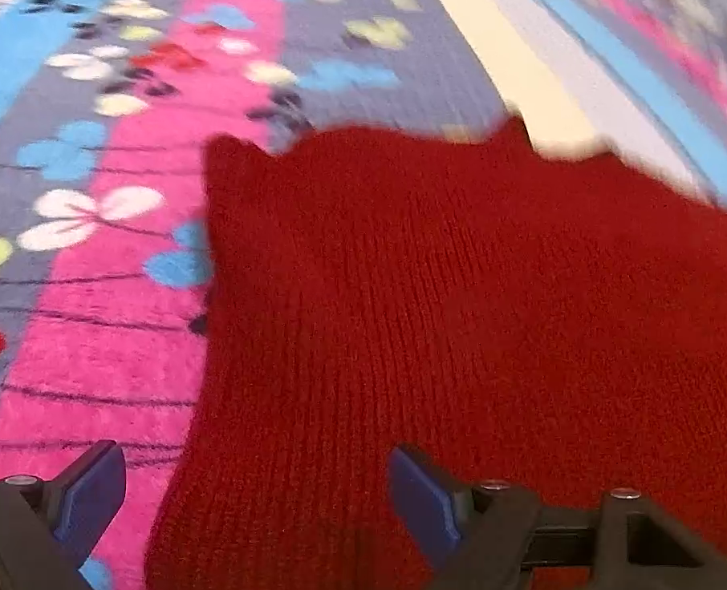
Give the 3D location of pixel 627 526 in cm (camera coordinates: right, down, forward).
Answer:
(4.6, 3.8, 8.9)

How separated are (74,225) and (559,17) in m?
0.789

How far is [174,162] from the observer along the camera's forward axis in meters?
0.370

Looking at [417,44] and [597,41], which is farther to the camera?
[597,41]

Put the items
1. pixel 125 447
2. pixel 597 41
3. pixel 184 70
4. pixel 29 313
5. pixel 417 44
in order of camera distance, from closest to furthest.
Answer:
pixel 125 447 → pixel 29 313 → pixel 184 70 → pixel 417 44 → pixel 597 41

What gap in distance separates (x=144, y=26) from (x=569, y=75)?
1.535 ft

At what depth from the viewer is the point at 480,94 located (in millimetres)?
532

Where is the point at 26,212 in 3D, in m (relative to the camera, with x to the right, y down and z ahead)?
(-0.197, -0.051, 0.311)

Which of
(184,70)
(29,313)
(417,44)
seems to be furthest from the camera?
(417,44)

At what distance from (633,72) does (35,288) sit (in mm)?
752

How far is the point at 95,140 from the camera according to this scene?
0.374 meters

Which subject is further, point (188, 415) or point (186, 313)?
point (186, 313)

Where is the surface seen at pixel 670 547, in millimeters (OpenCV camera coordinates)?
(52, 40, 82)

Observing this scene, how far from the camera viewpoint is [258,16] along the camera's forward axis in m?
0.587

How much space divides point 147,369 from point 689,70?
93.8 cm

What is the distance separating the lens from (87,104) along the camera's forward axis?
40.6 cm

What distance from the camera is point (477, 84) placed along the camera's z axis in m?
0.549

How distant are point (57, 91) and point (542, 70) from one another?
497mm

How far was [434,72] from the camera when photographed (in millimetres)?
549

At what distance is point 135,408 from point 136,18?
0.478 metres

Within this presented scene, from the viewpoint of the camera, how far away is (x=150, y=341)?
0.872ft

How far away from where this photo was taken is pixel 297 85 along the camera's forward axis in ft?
1.571

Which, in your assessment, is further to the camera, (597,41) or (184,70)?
(597,41)
